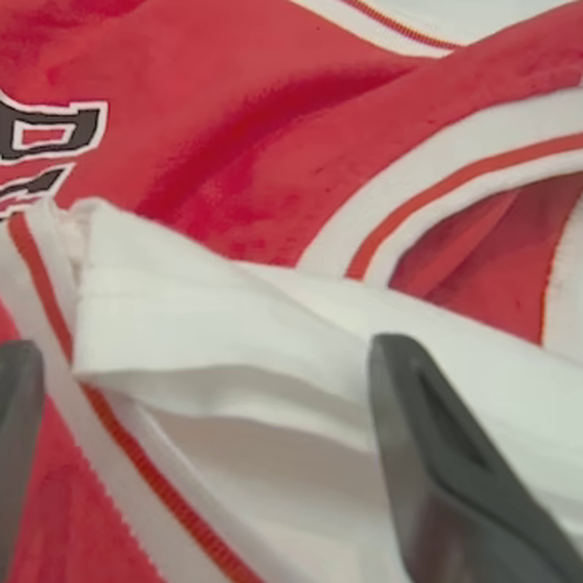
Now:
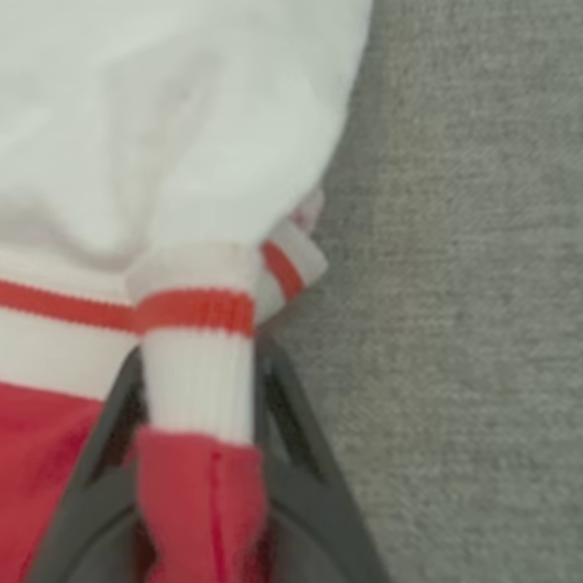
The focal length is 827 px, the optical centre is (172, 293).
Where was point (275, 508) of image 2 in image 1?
on the gripper
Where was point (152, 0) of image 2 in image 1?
out of view
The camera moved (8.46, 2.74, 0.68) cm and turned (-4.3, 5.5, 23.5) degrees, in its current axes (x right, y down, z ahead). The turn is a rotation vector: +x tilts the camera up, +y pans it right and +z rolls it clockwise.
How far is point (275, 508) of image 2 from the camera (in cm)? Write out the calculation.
Match in image 1: it moves with the camera, so can't triangulate
Estimated depth ≈ 7.4 cm
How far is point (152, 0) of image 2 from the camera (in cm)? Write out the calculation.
Match in image 1: out of view, so can't triangulate
Estimated depth ≈ 12.1 cm
